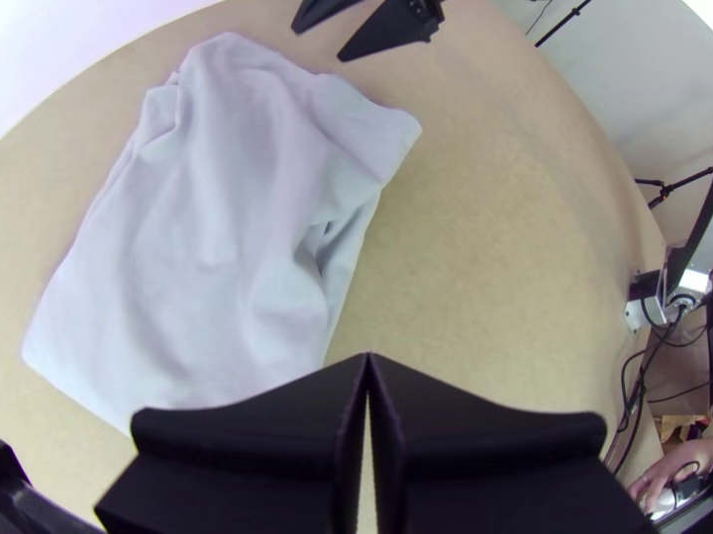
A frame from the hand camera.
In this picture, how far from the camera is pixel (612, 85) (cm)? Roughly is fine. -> 115
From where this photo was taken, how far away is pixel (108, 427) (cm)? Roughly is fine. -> 17
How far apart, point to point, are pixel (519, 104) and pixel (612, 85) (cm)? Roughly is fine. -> 143
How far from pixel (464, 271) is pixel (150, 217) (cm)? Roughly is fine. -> 27
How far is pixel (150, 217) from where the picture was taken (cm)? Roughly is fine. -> 21
